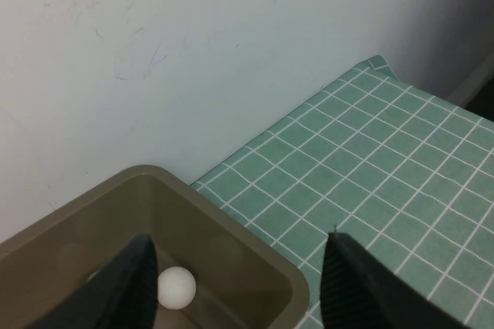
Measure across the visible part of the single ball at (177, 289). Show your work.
Actual size: about 4.0 cm
Edges: (177, 266), (177, 309)
Size in the image = 309 - 266 = 43 px
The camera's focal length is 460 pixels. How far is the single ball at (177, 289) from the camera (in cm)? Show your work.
Depth = focal length * actual size / size in the image = 460 * 4.0 / 43 = 42.8 cm
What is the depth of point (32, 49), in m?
0.339
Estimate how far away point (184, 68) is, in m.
0.470
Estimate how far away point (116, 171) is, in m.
0.479
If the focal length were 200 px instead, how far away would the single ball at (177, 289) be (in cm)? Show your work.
Depth = focal length * actual size / size in the image = 200 * 4.0 / 43 = 18.6 cm
